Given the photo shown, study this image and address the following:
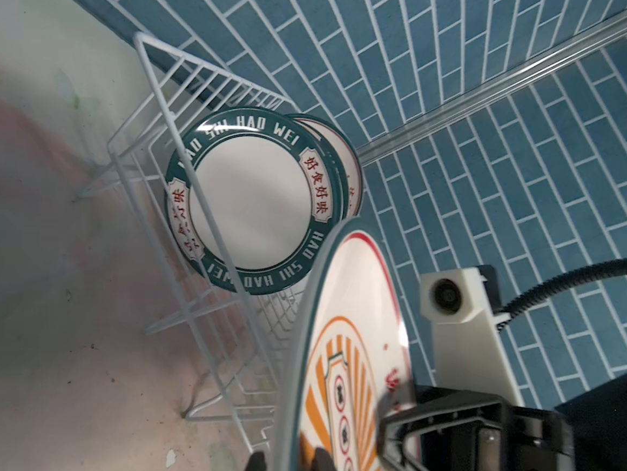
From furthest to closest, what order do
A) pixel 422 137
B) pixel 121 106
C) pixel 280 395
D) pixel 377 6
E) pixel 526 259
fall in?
pixel 422 137 → pixel 526 259 → pixel 377 6 → pixel 121 106 → pixel 280 395

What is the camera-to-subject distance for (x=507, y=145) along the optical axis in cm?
79.4

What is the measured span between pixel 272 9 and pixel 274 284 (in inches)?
13.18

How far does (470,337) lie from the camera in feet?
0.69

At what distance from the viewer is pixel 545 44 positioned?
75.8 cm

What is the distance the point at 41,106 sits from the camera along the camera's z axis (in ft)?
0.89

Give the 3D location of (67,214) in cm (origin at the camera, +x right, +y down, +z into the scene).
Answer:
(-18.4, -1.4, 25.7)

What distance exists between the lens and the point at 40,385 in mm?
200

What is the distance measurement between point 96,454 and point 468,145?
0.82m

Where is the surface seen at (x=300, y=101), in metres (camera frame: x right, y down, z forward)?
(-0.027, -0.220, 0.663)

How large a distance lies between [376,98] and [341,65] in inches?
5.64

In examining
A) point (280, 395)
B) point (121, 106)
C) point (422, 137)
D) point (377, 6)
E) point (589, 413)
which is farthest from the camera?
point (422, 137)

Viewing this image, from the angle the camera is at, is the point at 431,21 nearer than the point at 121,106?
No

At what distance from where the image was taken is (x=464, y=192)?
0.81 meters

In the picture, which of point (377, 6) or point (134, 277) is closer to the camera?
point (134, 277)

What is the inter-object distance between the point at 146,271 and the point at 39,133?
0.13m

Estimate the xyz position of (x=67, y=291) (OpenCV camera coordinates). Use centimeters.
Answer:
(-17.0, 3.6, 23.6)

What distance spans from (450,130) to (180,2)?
61.6 cm

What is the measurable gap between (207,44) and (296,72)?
0.15m

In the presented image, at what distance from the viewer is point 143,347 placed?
27.8 cm

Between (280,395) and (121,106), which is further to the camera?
(121,106)

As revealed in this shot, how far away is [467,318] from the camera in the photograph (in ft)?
0.68

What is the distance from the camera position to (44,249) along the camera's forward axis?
0.23 m
